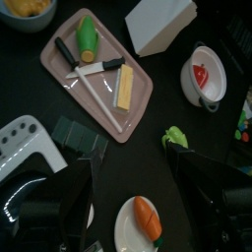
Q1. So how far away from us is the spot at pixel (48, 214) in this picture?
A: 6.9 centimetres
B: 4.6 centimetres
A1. A

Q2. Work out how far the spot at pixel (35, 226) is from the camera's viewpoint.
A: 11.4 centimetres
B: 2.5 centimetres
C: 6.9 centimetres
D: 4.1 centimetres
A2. C

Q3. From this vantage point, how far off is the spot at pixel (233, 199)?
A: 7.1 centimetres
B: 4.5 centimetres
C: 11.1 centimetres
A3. A

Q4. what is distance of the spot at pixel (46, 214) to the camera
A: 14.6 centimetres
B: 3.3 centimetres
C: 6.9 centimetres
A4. C

